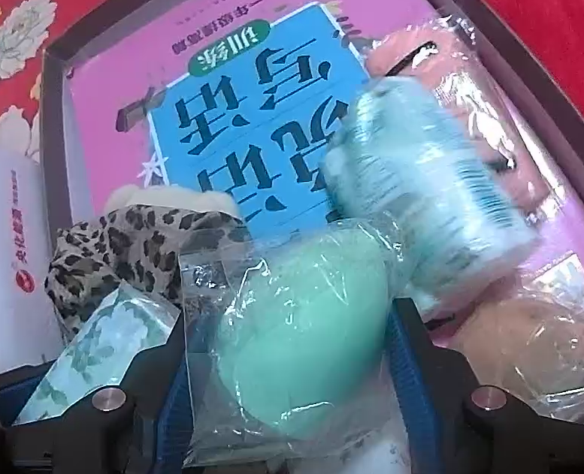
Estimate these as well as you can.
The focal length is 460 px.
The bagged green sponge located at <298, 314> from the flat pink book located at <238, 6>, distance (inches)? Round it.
approx. 8 in
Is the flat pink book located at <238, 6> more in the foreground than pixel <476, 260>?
no
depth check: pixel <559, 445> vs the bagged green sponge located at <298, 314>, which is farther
the bagged green sponge located at <298, 314>
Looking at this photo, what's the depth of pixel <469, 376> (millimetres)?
approx. 87 mm
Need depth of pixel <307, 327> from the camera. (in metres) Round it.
approx. 0.10 m
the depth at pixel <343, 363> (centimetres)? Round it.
approx. 11 cm
